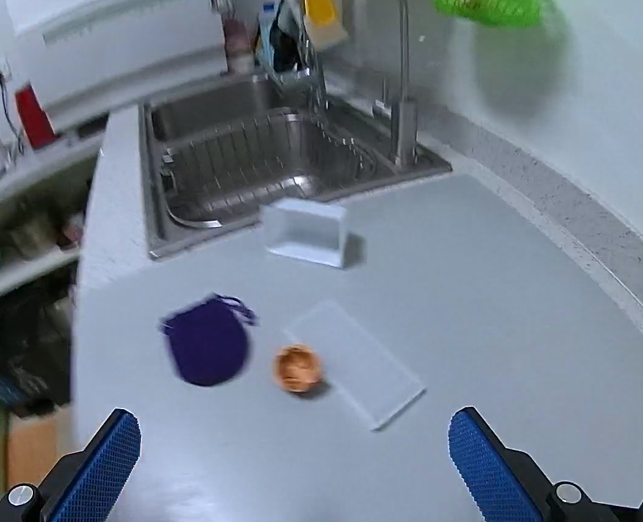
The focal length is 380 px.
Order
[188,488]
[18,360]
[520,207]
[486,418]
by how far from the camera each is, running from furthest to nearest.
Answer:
1. [18,360]
2. [520,207]
3. [486,418]
4. [188,488]

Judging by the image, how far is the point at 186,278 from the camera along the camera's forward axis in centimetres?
34.9

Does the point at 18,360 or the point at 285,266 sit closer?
the point at 285,266

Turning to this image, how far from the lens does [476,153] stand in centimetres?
48.9

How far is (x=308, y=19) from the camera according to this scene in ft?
1.362

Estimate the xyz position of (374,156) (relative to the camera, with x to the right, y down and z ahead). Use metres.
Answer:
(0.078, -0.153, 0.528)

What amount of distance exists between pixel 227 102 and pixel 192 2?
31.7 cm

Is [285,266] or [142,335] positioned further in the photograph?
[285,266]

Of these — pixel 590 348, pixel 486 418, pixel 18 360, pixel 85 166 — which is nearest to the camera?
pixel 486 418

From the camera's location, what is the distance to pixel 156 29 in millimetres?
784

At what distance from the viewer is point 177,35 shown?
82.3 centimetres

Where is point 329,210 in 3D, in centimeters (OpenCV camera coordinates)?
(0.8, -4.6, 34.0)

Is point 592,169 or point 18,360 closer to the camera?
point 592,169

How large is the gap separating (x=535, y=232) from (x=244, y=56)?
96.9cm

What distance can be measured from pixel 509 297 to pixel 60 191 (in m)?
1.489

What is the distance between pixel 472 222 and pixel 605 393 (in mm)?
229

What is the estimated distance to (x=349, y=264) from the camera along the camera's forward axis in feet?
1.152

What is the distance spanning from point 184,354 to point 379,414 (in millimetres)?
156

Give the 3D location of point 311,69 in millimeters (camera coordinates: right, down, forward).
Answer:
(-13, -357, 631)

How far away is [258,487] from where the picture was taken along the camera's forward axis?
202mm

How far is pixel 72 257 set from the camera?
109.7cm

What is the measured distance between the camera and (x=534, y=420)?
0.730 ft

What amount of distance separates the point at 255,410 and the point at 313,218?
0.174 metres
